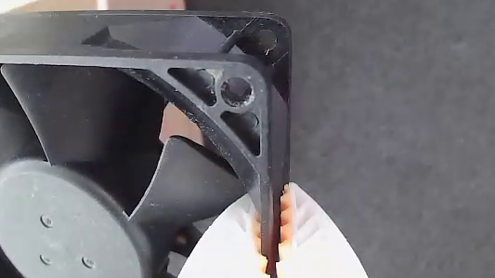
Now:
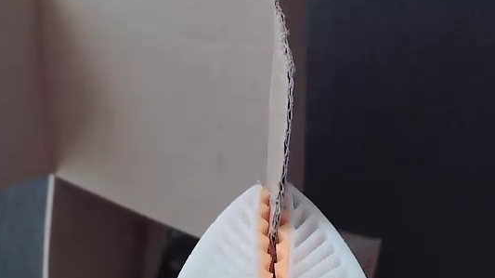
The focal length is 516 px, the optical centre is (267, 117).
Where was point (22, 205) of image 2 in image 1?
out of view
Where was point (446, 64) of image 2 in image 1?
out of view
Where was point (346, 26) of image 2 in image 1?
out of view
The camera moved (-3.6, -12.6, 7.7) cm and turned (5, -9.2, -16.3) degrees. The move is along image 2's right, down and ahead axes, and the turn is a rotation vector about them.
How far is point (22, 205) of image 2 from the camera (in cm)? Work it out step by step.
Match in image 1: out of view, so can't triangulate
Depth ≈ 44.0 cm
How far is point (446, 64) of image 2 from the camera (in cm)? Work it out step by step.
Match in image 1: out of view, so can't triangulate
Depth ≈ 26.0 cm
